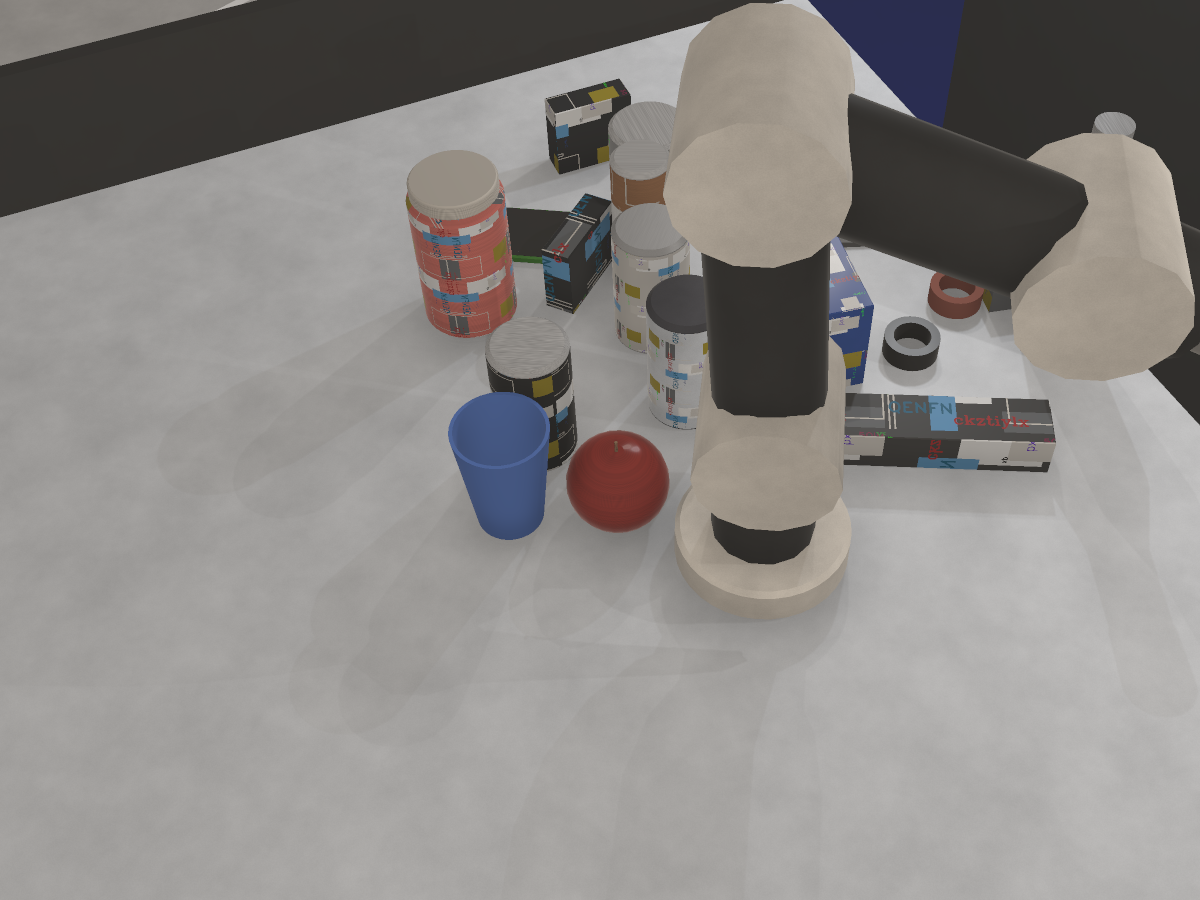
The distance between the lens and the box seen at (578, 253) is 1269 millimetres.
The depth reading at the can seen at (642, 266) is 1187 millimetres.
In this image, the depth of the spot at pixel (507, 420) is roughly 1125 millimetres.
